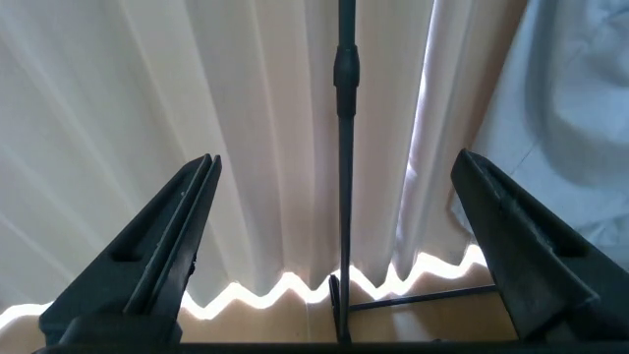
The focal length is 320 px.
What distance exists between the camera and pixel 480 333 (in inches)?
34.91

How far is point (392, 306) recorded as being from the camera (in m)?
0.954

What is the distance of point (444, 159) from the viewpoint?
66.9 cm

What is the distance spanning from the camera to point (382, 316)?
937mm
